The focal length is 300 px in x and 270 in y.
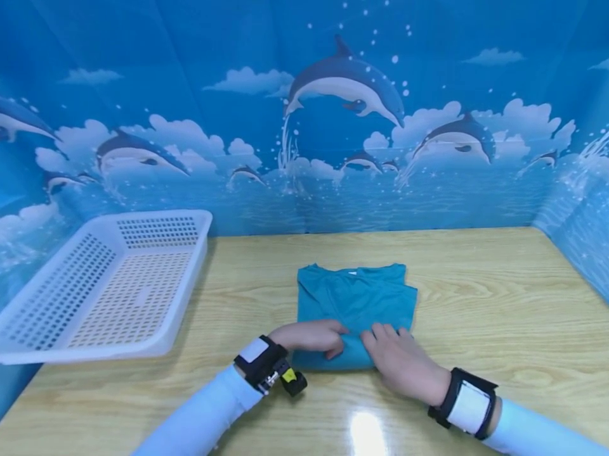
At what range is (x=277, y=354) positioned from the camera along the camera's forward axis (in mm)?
406

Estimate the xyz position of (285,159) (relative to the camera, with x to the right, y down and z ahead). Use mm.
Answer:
(-34, -145, 578)

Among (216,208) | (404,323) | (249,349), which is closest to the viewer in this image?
(249,349)

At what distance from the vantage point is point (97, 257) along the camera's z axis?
0.676 meters

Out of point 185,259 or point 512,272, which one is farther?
point 185,259

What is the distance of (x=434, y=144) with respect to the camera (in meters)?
0.529

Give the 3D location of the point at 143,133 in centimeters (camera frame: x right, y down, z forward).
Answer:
(-27.3, -18.0, 54.8)

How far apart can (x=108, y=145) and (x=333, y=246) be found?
1.573 feet

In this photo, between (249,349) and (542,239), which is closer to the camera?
(249,349)

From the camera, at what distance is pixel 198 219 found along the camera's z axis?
700mm

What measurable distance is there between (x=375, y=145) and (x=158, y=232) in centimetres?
52.2

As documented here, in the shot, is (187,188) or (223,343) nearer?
(223,343)

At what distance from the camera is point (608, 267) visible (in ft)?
1.619

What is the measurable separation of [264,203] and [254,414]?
1.387 feet

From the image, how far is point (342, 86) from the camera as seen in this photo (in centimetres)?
45.5

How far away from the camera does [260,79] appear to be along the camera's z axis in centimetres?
46.1

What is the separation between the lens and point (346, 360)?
447mm

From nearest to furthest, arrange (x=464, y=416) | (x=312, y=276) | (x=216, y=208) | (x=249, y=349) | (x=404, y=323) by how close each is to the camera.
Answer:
(x=464, y=416)
(x=249, y=349)
(x=404, y=323)
(x=312, y=276)
(x=216, y=208)

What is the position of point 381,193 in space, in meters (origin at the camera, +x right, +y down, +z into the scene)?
(0.163, -0.080, 0.622)

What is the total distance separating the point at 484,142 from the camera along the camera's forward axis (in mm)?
520

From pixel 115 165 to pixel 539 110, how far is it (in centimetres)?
75.8

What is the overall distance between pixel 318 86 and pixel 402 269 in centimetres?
40.9

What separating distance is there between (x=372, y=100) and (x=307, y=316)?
424 mm
